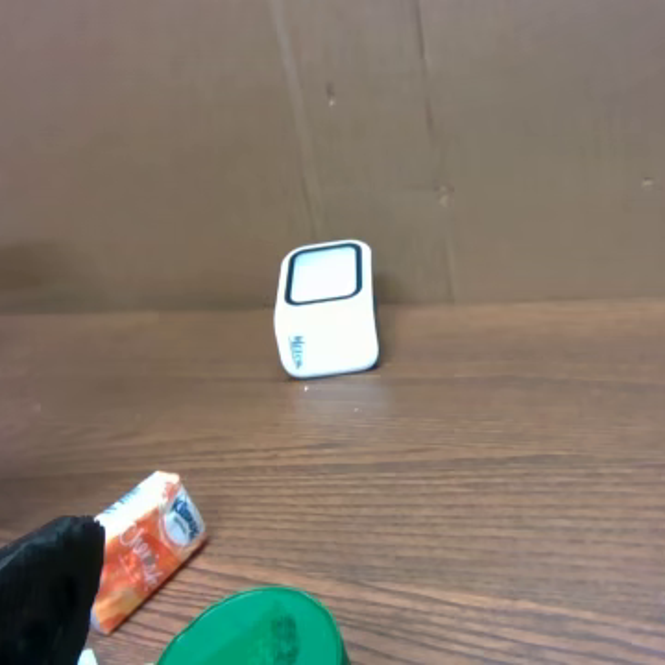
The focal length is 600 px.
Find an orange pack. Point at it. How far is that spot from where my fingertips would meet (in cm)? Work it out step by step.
Where the fingertips would meet: at (388, 549), depth ≈ 9.5 cm
Orange pack: at (156, 529), depth ≈ 33.6 cm
Ahead = object depth - fingertip depth = 33.6 - 9.5 = 24.1 cm
Right of the fingertips ≈ -13.2 cm
Down from the fingertips ≈ 7.8 cm
Distance = √(ahead² + right² + down²) = √(24.1² + (-13.2)² + 7.8²) = 28.6 cm
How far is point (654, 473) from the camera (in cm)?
36.6
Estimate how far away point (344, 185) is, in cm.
63.3
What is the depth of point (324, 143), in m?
0.618
